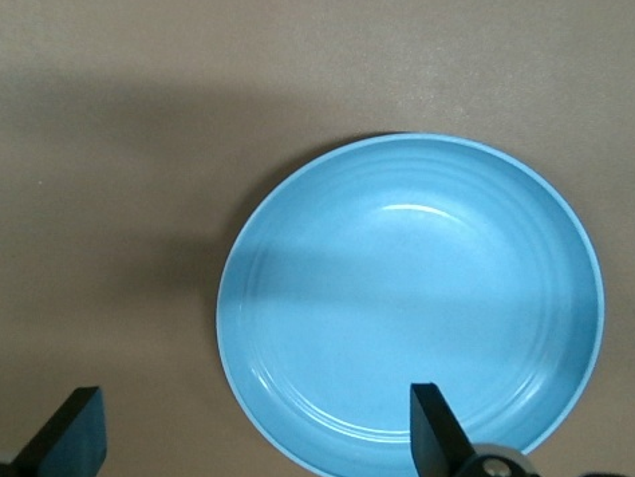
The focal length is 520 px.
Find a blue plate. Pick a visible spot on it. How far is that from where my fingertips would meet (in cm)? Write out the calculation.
Where the fingertips would meet: at (257, 391), depth ≈ 16.4 cm
Blue plate: at (410, 308), depth ≈ 28.4 cm
Ahead = object depth − fingertip depth = 28.4 − 16.4 = 12.0 cm
Right of the fingertips ≈ 7.6 cm
Down from the fingertips ≈ -0.2 cm
Total distance = √(ahead² + right² + down²) = √(12.0² + 7.6² + (-0.2)²) = 14.2 cm
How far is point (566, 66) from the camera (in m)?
0.261
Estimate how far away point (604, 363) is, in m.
0.291
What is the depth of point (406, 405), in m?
0.294
